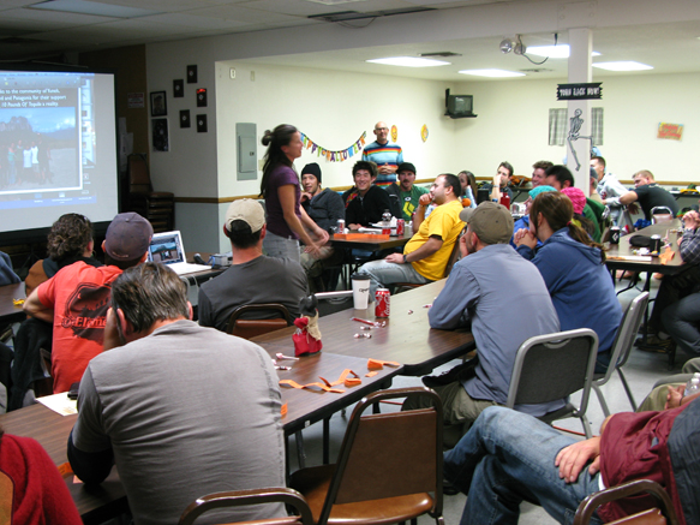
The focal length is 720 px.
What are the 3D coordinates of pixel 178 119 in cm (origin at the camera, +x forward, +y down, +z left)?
(852, -170, 204)

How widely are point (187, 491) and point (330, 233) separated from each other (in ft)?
17.5

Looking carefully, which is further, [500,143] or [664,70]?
[500,143]

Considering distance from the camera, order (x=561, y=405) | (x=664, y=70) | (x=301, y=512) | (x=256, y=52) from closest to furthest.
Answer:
(x=301, y=512) < (x=561, y=405) < (x=256, y=52) < (x=664, y=70)

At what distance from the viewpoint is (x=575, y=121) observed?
20.8 feet

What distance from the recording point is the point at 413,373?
259cm

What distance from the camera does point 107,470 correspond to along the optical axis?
5.43 ft

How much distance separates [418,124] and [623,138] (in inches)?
135

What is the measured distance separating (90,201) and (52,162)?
1.90 ft

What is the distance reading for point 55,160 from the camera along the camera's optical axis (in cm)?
739

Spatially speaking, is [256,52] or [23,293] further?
[256,52]

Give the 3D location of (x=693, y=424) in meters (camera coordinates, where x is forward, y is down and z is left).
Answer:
(1.66, 0.37, -0.78)

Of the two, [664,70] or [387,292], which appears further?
[664,70]

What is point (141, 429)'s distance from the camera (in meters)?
1.51

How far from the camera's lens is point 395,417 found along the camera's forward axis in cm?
192

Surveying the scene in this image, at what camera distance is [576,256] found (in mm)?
3516

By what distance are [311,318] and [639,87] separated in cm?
1093

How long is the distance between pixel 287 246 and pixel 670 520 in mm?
3867

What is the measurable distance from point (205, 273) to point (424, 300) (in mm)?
1613

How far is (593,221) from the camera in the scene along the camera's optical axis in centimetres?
530

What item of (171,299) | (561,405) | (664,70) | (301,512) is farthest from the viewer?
(664,70)

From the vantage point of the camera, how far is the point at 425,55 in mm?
8801

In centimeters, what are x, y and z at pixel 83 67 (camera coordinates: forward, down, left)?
(740, -202, 277)
